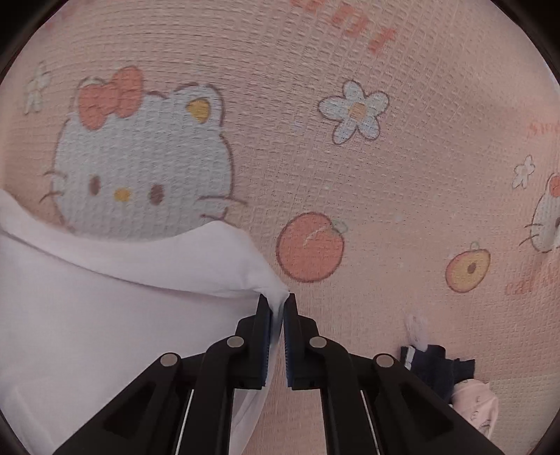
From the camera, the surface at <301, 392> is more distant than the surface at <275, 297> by 0.032 metres.
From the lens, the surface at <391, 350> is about 0.175 metres away.
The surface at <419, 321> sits 0.198 metres from the camera.
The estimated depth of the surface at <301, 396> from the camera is 0.139 metres.
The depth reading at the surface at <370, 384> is 0.058 metres.
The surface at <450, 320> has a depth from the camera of 0.203 metres.
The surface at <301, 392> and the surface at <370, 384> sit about 0.111 metres from each other.
